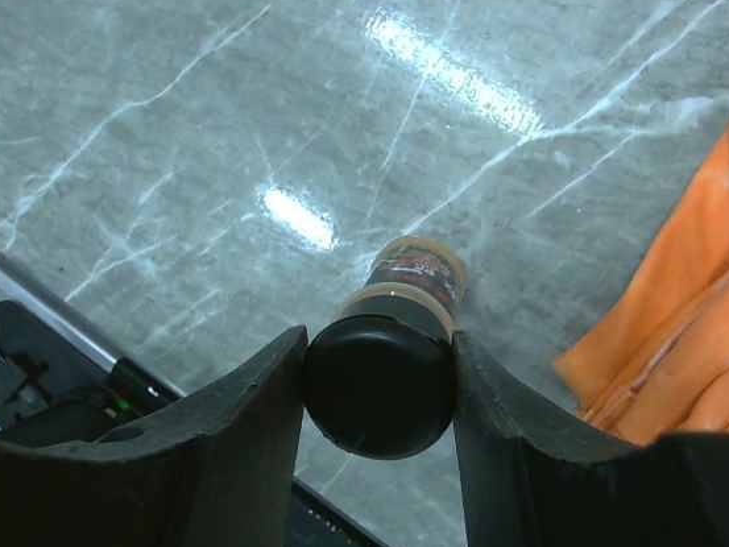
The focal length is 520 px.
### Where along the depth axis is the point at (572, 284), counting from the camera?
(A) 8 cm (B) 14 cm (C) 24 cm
(C)

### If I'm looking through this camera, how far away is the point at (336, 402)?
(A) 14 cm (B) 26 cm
(A)

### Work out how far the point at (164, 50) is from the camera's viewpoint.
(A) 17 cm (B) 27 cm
(B)

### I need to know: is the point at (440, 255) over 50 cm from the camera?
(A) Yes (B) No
(B)

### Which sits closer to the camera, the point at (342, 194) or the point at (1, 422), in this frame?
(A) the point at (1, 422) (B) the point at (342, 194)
(B)

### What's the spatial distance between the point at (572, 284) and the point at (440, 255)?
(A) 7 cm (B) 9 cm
(A)

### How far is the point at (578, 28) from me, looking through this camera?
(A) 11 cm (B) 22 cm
(B)

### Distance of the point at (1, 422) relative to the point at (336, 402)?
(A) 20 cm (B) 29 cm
(B)

